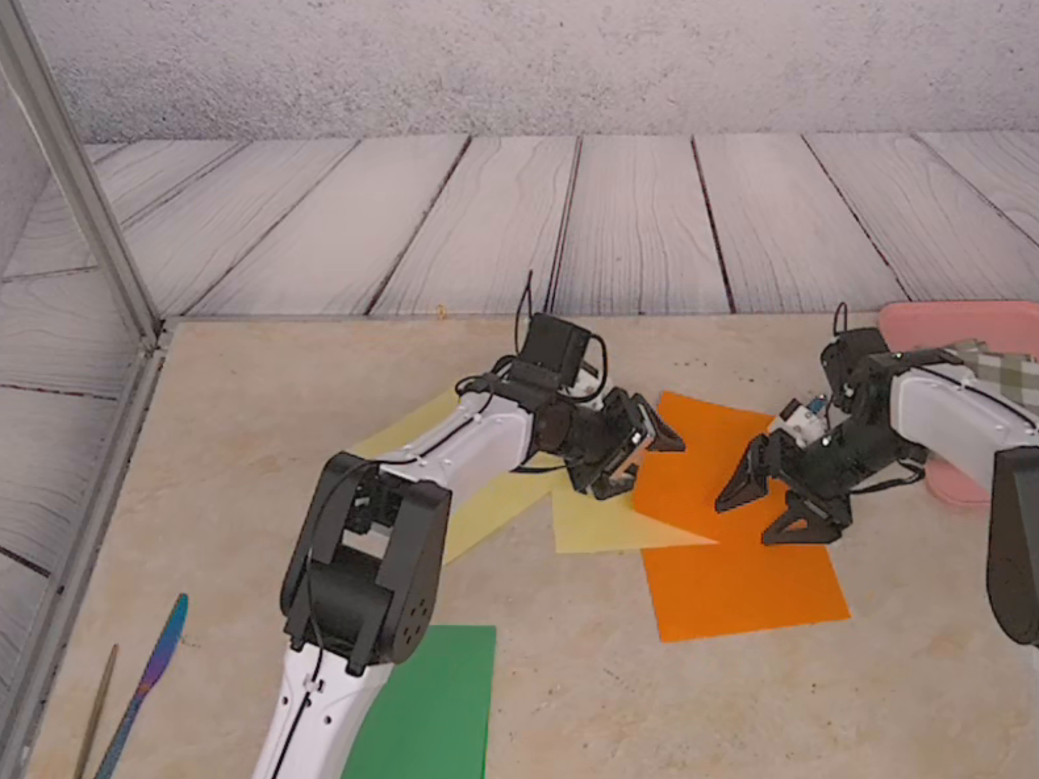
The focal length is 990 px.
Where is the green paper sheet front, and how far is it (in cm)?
(429, 702), 70.8 cm
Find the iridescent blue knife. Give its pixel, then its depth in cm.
(167, 644), 96.2 cm
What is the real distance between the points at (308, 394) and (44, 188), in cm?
35.2
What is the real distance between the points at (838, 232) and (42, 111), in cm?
88.2
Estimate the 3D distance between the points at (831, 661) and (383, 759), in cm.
45.4
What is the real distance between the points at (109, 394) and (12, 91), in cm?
36.7
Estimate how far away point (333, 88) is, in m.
1.039
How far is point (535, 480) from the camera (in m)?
0.986
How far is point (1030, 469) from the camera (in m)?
0.630
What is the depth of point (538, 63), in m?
1.020
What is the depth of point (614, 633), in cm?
96.7
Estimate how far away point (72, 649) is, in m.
0.966
